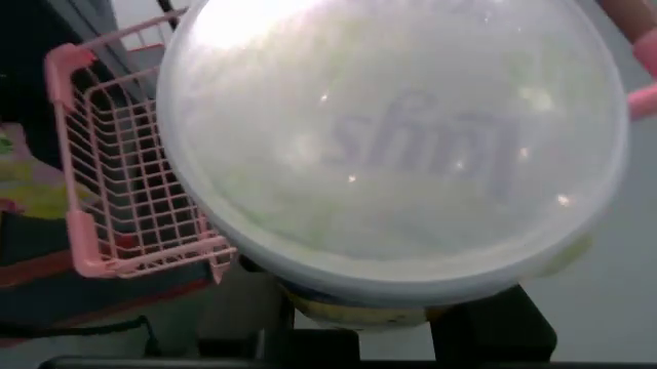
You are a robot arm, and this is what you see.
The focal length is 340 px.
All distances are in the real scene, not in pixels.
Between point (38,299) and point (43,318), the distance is 6 cm.
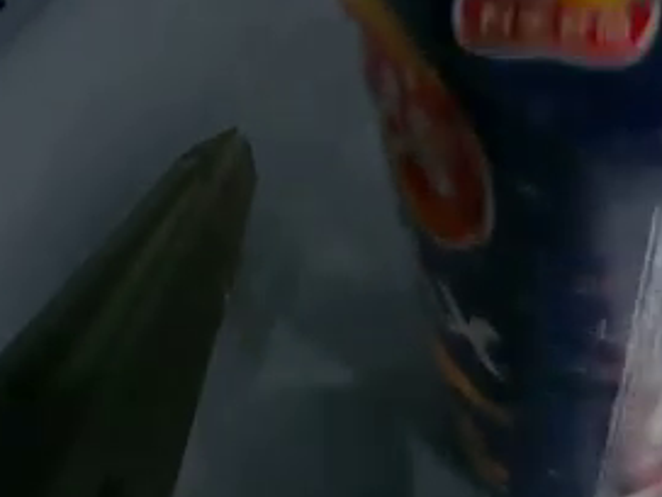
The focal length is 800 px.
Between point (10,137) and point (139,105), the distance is 5 cm.
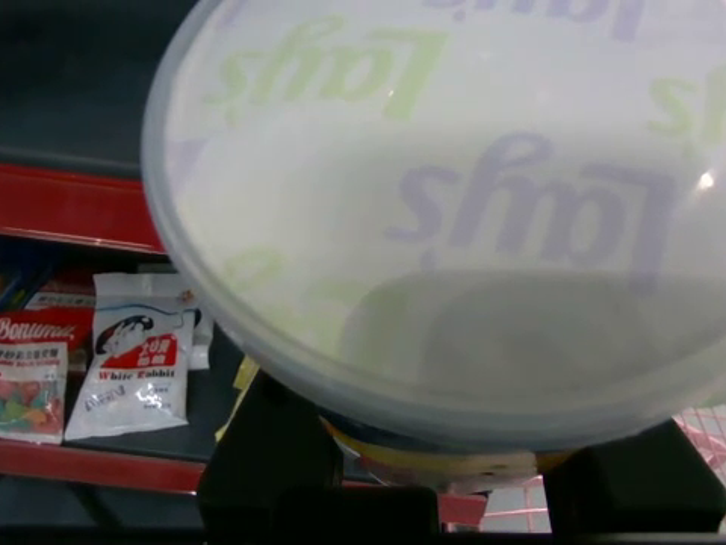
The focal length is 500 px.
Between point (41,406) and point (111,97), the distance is 45 cm.
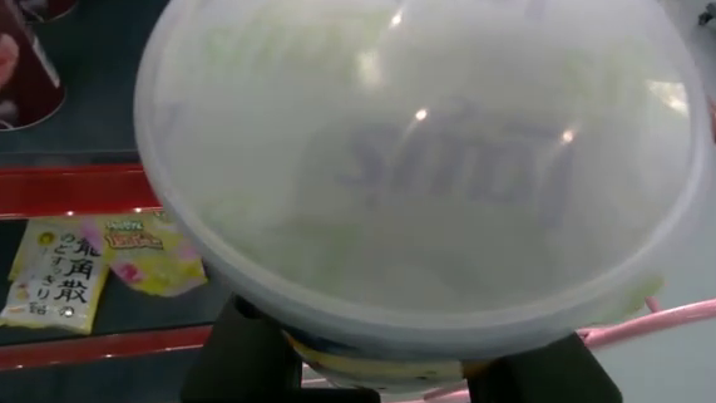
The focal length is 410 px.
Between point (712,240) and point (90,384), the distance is 209 cm.
